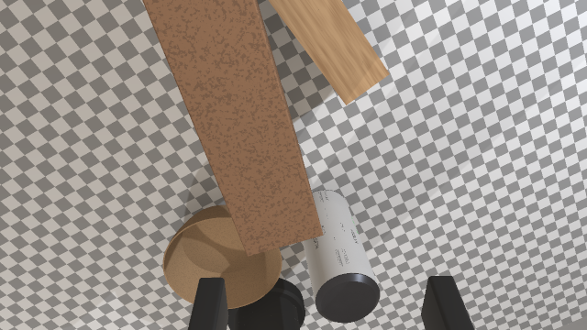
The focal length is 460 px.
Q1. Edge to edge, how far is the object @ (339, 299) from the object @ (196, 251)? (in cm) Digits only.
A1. 2.4

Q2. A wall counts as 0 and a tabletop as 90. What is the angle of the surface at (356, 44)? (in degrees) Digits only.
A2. 90

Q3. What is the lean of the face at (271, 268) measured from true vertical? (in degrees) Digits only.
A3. 17

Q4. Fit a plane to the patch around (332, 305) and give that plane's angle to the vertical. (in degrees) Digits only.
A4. 90

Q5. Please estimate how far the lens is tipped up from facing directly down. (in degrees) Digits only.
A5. 29

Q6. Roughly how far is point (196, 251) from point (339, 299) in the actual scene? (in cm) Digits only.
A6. 18.8

